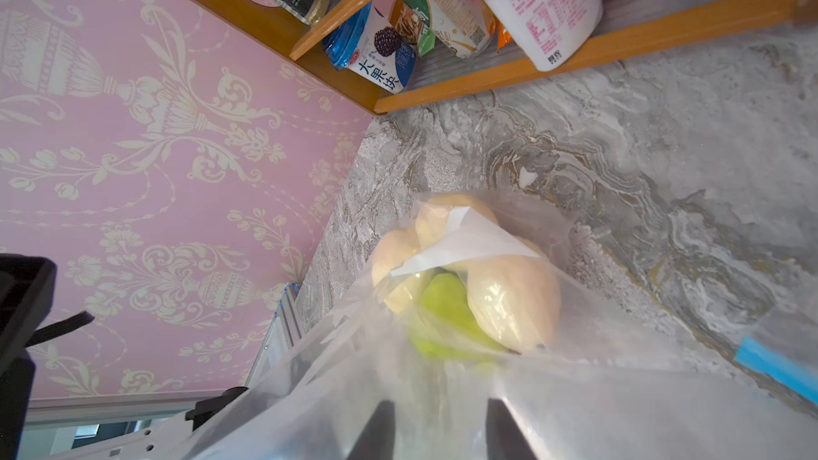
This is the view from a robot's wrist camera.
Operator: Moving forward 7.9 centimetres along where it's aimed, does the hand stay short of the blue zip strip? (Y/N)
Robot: N
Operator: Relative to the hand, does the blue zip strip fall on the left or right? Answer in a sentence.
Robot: It's right for the blue zip strip.
